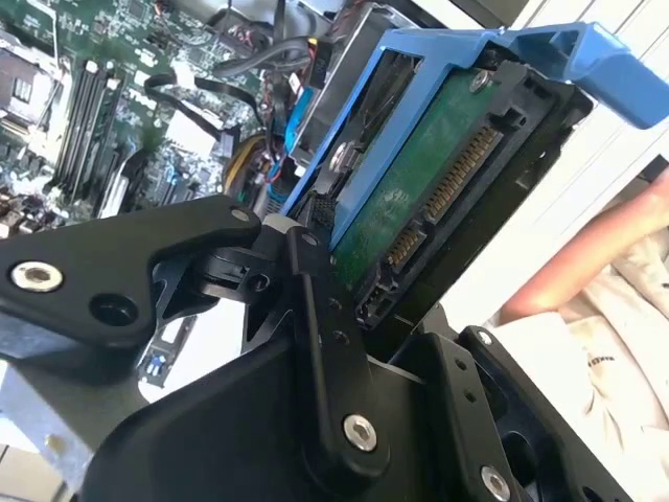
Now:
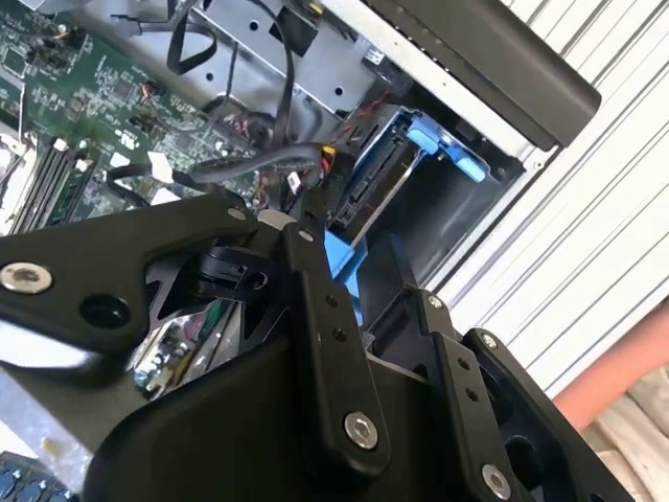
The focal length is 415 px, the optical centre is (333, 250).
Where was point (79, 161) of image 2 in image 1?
[110, 80]
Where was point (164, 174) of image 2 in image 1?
[187, 81]
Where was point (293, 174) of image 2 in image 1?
[293, 75]
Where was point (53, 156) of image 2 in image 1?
[86, 78]
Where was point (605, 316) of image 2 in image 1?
[584, 192]
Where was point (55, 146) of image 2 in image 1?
[87, 69]
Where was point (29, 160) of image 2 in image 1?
[66, 84]
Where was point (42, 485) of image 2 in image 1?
hidden
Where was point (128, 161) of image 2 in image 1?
[150, 78]
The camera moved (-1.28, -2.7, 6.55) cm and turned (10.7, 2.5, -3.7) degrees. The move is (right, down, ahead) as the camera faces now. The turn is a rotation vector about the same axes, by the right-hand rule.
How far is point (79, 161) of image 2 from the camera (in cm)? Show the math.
Same point in image 1: (110, 80)
Lens distortion: small
Without the rotation = (110, 80) rotated by (-10.7, -2.5, 3.7) degrees = (109, 148)
Shift in x = 109 - 79 = 30 px
Pixels from centre = 109 - 333 = -224 px
Depth = (focal length · move right - pixels from centre · move ahead) / shift = (415 · (-1.28) - (-224) · 6.55) / 30 = (-531.2 - (-1467.2)) / 30 = 936 / 30 = 31.2 cm
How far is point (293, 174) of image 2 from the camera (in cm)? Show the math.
Same point in image 1: (293, 75)
Lens distortion: small
Without the rotation = (293, 75) rotated by (-10.7, -2.5, 3.7) degrees = (286, 157)
Shift in y = 157 - 174 = -17 px
Pixels from centre = 157 - 250 = -93 px
Depth = (focal length · move down - pixels from centre · move ahead) / shift = (415 · (-2.7) - (-93) · 6.55) / (-17) = (-1120.5 - (-609.15)) / (-17) = -511.35 / (-17) = 30.1 cm
